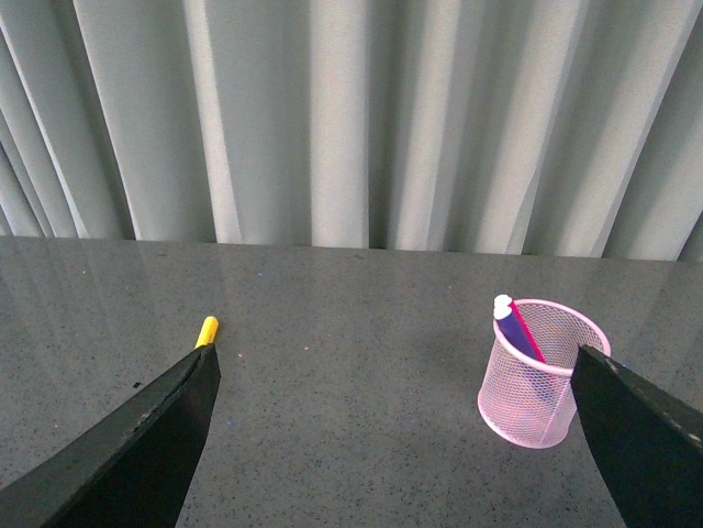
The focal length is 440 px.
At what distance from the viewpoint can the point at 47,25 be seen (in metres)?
0.52

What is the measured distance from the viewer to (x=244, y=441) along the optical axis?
0.37m

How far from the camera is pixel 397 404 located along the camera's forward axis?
41.1 centimetres

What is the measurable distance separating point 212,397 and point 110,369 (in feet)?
1.33

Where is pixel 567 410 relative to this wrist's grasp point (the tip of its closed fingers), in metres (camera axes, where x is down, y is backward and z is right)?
(0.092, -0.250, 0.165)

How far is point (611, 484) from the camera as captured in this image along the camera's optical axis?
0.09 m

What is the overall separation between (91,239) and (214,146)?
0.26m

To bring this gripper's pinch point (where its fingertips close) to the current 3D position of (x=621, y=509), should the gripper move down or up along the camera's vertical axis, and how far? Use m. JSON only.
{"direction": "down", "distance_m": 0.025}

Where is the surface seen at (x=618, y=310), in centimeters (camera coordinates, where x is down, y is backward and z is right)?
(5.1, -55.7, 34.3)

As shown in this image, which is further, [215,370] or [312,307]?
[312,307]

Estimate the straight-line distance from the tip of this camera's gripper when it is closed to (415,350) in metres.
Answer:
0.39

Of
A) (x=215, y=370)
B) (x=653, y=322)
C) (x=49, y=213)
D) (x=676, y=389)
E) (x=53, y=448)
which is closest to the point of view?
(x=215, y=370)

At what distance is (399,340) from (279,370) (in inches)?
5.33

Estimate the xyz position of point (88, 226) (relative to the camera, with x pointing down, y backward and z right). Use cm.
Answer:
(-6.6, -65.0, -39.3)

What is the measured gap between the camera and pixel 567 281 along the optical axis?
0.61 m

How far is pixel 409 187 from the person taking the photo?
0.62 meters

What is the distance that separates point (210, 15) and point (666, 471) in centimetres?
56.6

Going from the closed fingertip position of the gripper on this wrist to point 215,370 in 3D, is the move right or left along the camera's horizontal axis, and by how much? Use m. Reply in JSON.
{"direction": "left", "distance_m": 0.040}

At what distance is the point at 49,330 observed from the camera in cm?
48.7

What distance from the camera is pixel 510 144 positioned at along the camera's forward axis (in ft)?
1.90

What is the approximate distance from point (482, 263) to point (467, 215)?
0.276ft

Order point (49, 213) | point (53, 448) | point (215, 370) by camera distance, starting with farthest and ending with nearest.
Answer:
point (49, 213) → point (53, 448) → point (215, 370)

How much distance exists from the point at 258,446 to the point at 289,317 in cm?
17.7

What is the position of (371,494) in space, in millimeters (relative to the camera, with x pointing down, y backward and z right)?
(171, -334, 16)

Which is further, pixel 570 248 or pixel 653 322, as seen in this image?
pixel 570 248

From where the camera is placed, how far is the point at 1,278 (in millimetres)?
574

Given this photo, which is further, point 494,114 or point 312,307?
point 494,114
